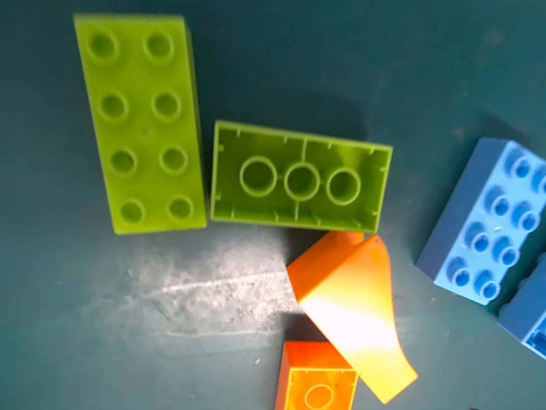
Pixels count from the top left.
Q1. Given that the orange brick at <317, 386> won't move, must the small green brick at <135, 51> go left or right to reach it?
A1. right

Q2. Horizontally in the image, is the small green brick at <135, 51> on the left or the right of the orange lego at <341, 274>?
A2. left

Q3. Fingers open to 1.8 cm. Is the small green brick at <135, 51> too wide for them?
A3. Yes.

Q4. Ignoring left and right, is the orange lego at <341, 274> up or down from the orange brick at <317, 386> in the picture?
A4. up

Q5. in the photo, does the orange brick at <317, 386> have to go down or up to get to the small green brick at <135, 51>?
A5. up

